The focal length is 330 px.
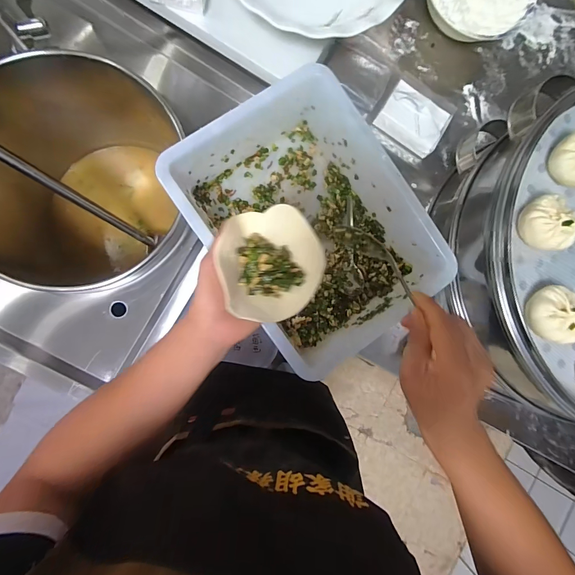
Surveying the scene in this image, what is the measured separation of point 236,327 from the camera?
34.7 centimetres

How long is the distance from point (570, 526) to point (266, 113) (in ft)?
4.933

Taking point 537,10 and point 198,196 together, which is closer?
point 198,196

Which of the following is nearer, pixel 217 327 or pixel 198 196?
pixel 217 327

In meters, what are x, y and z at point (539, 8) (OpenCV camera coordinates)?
(0.474, -0.524, 0.629)

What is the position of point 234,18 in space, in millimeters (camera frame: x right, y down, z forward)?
(-79, -404, 500)

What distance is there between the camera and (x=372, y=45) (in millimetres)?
565

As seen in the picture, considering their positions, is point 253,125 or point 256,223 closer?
point 256,223

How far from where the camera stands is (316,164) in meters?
0.566

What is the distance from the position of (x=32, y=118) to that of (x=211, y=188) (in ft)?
1.077

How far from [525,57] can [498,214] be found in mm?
430

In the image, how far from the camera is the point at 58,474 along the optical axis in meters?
0.269

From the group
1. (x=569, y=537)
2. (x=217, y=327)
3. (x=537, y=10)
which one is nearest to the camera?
(x=217, y=327)

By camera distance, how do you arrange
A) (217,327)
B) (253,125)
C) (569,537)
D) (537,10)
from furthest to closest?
(569,537) → (537,10) → (253,125) → (217,327)

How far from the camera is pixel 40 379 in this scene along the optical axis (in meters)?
1.222

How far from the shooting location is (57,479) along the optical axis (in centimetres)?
26.6

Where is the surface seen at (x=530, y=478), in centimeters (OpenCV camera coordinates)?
(88.7, 69.6, 121.8)

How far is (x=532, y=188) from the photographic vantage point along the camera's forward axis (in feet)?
1.444

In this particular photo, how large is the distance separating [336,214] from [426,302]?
29.8 cm

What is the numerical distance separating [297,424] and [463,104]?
2.046 feet

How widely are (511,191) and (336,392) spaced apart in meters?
1.076

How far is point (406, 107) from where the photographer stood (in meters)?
0.549

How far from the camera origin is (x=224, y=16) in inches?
19.54
